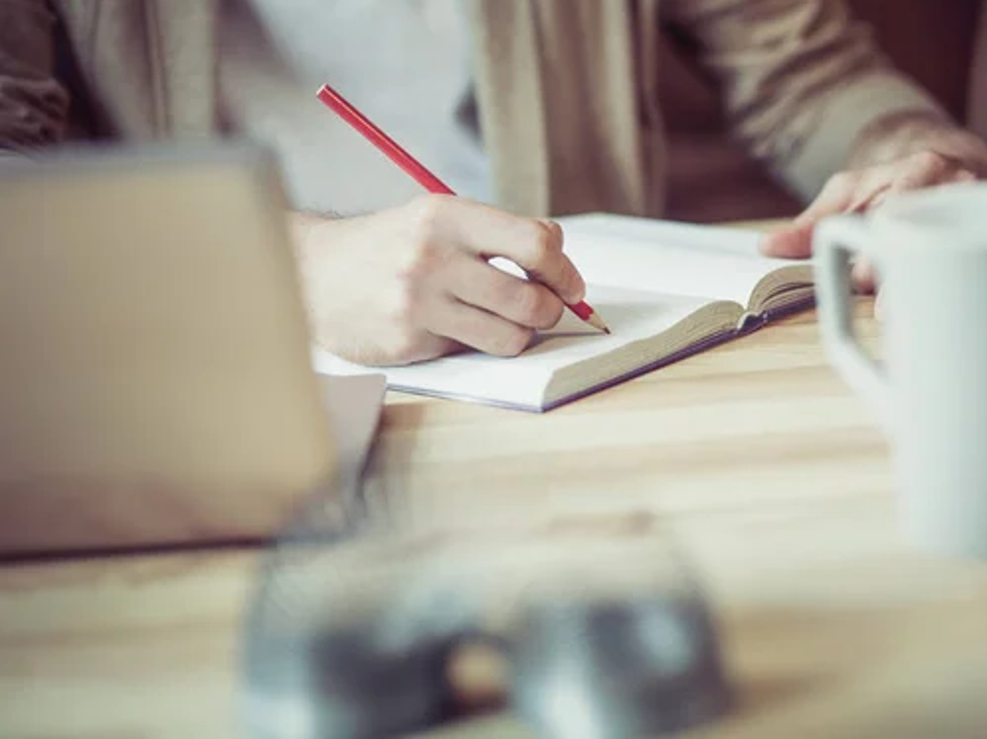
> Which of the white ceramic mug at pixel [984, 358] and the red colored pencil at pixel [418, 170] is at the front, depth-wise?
white ceramic mug
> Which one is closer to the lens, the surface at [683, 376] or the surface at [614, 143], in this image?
surface at [683, 376]
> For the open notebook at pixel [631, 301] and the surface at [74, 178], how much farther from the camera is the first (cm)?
23.4
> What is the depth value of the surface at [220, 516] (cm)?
74.5
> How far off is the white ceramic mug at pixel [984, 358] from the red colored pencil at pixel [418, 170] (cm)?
31.6
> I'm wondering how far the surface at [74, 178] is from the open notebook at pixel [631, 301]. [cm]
29.2
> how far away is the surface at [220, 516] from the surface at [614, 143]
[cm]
64.4
